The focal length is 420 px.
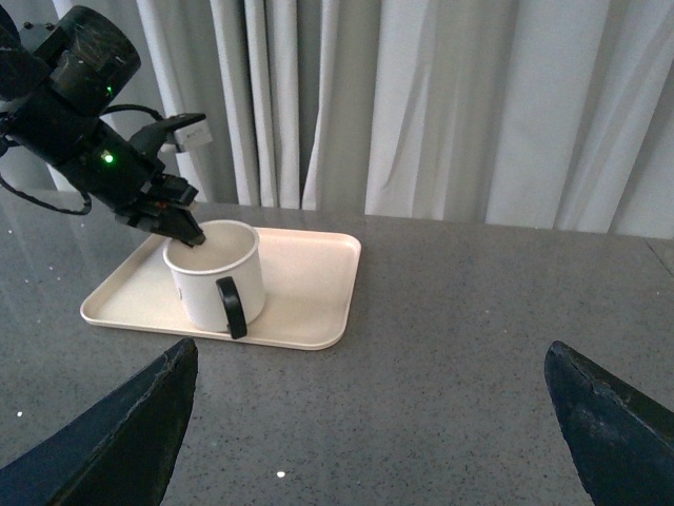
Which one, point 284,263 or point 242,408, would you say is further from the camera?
point 284,263

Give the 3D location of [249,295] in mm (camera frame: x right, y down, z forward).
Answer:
(-91, 39, 434)

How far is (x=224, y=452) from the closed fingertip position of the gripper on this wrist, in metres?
0.284

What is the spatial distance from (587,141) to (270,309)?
1.509 ft

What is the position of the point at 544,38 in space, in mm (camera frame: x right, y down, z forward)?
(243, -257, 486)

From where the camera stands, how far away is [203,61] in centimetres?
62.2

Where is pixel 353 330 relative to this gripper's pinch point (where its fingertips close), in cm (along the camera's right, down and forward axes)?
(0.9, 5.5, 35.0)

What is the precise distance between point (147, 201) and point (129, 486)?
1.184ft

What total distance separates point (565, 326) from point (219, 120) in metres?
0.567

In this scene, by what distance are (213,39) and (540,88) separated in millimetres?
449

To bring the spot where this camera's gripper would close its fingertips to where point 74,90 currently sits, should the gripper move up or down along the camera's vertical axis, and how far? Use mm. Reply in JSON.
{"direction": "up", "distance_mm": 149}

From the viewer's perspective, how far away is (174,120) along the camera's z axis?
0.389 metres

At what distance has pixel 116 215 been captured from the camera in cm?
39.3

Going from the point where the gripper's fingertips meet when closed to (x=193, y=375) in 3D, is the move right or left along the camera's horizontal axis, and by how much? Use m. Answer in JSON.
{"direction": "left", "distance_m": 0.041}

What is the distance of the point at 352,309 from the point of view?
480 mm

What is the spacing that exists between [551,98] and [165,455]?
579 millimetres

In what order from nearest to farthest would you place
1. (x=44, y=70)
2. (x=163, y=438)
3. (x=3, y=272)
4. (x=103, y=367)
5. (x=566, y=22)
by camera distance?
(x=163, y=438)
(x=44, y=70)
(x=103, y=367)
(x=566, y=22)
(x=3, y=272)

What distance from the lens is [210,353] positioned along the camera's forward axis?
42.3 cm

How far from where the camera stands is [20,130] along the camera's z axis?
306 mm

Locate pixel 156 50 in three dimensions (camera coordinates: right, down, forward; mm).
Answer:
(-258, -297, 594)

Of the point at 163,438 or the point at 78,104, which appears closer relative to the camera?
the point at 163,438

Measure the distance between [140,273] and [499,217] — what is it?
1.702 feet

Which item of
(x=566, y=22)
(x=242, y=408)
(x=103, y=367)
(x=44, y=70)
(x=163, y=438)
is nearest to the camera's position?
(x=163, y=438)

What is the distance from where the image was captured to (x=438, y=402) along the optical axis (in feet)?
1.220

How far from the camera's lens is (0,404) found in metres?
0.373

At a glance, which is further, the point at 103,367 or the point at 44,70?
the point at 103,367

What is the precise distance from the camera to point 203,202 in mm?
732
